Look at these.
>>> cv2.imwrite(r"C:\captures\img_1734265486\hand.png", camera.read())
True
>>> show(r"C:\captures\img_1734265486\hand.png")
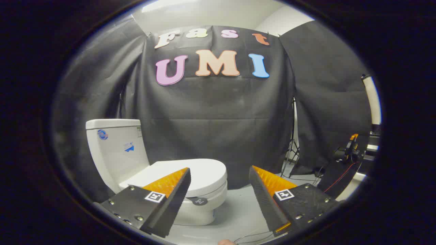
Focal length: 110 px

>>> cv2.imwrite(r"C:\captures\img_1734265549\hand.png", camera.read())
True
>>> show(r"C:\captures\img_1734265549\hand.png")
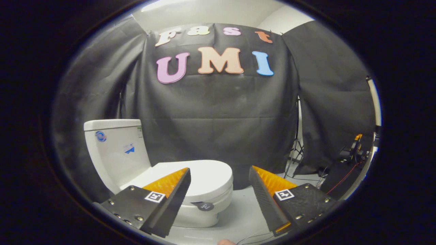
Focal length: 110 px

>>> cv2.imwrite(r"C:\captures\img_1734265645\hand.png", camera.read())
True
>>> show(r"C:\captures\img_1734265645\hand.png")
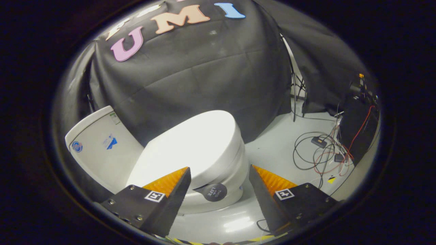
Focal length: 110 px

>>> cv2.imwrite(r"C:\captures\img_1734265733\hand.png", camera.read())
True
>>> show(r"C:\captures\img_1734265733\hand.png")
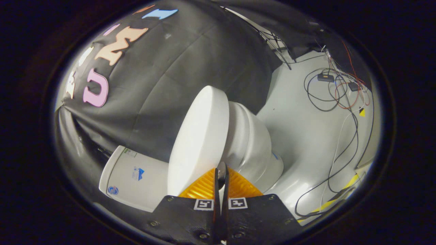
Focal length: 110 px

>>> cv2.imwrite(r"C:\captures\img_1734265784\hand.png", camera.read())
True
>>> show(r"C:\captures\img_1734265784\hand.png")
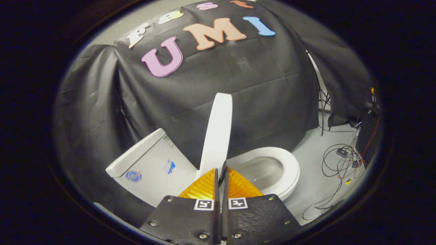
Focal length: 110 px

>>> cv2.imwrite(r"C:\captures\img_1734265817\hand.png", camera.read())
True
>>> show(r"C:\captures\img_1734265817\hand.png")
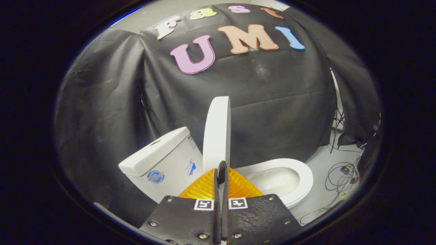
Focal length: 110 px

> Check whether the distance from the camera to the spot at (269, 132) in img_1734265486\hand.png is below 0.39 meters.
No
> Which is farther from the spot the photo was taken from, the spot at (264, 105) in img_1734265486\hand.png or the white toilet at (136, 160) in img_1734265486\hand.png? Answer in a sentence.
It would be the spot at (264, 105) in img_1734265486\hand.png.
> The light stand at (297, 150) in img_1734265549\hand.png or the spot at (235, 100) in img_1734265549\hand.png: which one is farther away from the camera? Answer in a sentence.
The farther one is the light stand at (297, 150) in img_1734265549\hand.png.
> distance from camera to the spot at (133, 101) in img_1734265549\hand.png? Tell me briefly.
Somewhere near 0.620 meters.
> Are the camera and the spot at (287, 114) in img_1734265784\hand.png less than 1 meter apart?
Yes
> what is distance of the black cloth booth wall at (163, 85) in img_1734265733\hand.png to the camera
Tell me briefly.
0.523 meters from the camera.
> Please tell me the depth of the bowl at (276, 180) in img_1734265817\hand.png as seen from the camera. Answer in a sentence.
It's about 0.397 meters away.
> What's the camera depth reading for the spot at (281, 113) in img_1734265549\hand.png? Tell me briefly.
0.821 meters, roughly.
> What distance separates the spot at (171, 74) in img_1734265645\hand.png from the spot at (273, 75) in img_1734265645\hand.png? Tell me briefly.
Estimated: 0.663 meters.
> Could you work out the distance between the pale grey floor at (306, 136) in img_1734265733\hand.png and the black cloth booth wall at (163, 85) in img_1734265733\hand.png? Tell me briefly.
0.779 meters or so.
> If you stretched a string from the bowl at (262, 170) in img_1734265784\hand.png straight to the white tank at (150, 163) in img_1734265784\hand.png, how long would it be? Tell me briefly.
Somewhere around 0.443 meters.
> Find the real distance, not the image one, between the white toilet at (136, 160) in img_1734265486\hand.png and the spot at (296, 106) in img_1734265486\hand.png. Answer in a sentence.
The distance is about 1.383 meters.
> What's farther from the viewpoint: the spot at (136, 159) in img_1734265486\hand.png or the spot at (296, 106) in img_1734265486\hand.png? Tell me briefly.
The spot at (296, 106) in img_1734265486\hand.png, I'd say.
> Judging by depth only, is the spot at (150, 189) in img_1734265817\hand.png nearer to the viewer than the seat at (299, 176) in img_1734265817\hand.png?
Yes
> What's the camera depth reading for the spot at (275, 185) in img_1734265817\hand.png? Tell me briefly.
0.373 meters.
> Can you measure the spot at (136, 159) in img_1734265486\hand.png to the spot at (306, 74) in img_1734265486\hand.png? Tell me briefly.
Somewhere around 1.664 meters.
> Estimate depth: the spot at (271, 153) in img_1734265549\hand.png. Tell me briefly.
Maybe 0.858 meters.
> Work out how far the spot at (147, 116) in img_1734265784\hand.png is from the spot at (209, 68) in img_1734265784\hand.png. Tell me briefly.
About 0.513 meters, straight-line.
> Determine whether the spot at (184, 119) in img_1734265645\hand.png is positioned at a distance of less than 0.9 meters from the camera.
Yes
